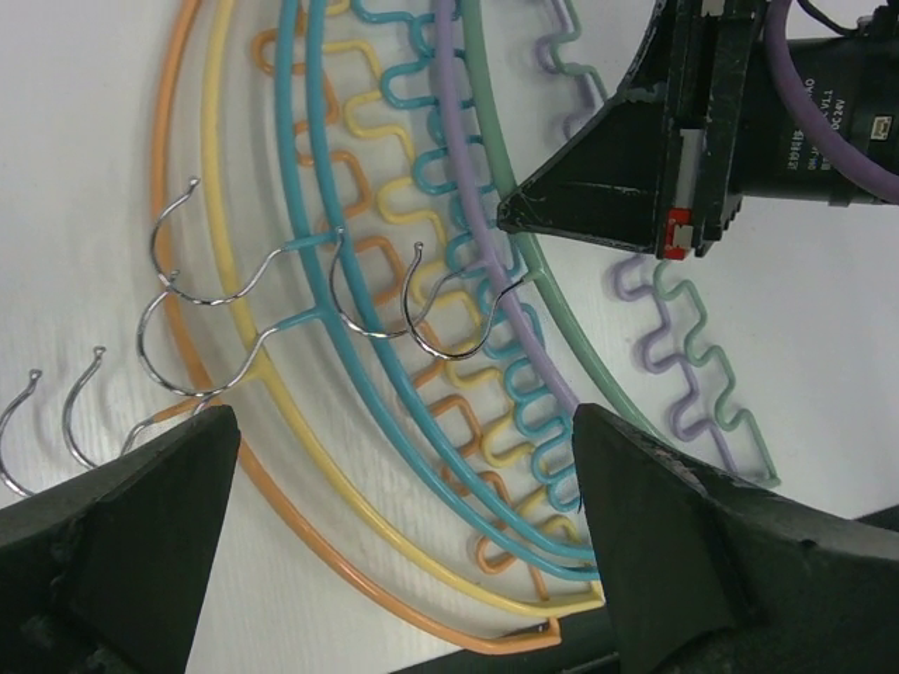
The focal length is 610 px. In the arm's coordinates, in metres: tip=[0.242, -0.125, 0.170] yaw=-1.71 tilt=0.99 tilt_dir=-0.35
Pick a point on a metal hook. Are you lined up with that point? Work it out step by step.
Metal hook: at (440, 354)
Where the gripper would land if lowered vertically: (306, 398)
Error right in the picture ≈ 0.070 m
Error up in the picture ≈ 0.023 m
Picture right, in the arm's axes = (cos(yaw), sin(yaw)) = (cos(-1.71), sin(-1.71)) = (-0.139, -0.990)
Picture up, in the arm's axes = (-sin(yaw), cos(yaw)) = (0.990, -0.139)
Move = error right × picture right + error up × picture up = 0.070 × (-0.139, -0.990) + 0.023 × (0.990, -0.139) = (0.013, -0.072) m
Goal = tip + move = (0.242, -0.125) + (0.013, -0.072) = (0.255, -0.197) m
Length of the move = √(0.013² + (-0.072)²) = 0.073 m
Lined up (within 0.02 m)? 0.073 ≥ 0.02, so no
